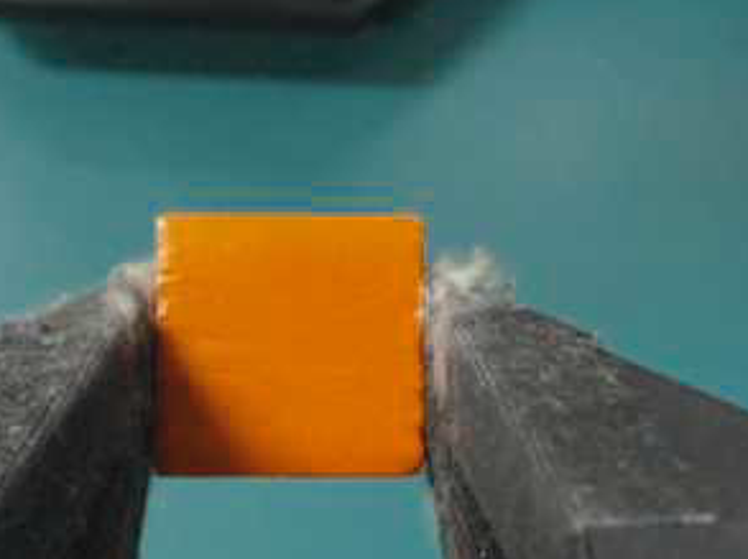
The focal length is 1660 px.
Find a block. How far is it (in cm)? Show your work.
Pixel: (289, 340)
Edges: (288, 215), (288, 476)
Size in the image = 476 - 215 = 261 px
Real size ≈ 2.5 cm
Distance = focal length × real size / size in the image = 1660 × 2.5 / 261 = 15.9 cm
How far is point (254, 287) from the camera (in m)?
0.16
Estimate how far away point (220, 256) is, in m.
0.16
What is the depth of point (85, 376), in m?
0.12
